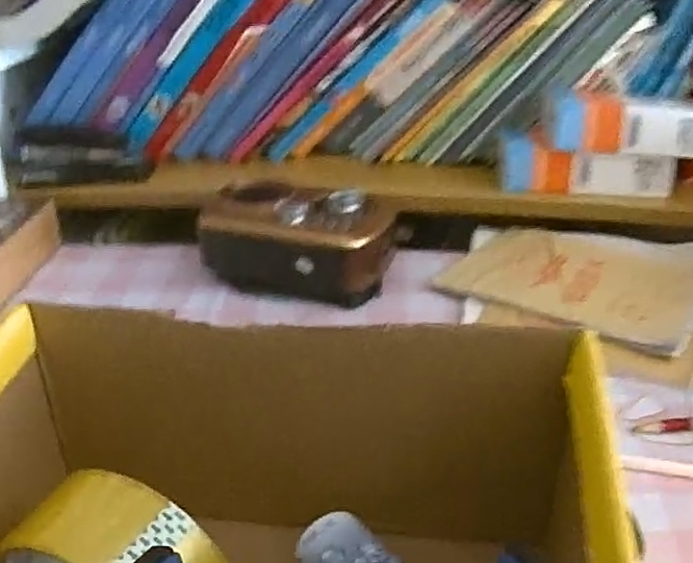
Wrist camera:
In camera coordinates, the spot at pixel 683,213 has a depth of 604 millimetres.
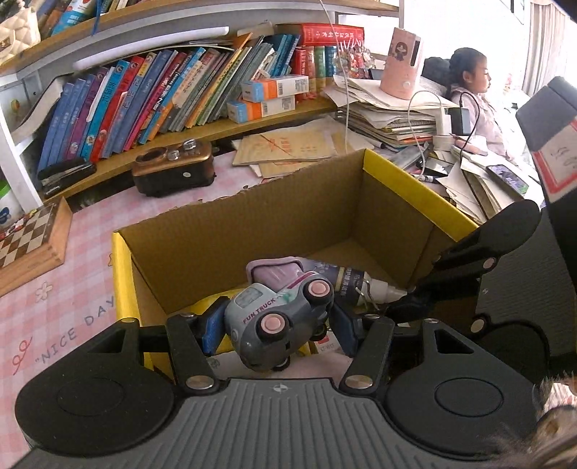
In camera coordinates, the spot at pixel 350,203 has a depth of 277 millimetres.
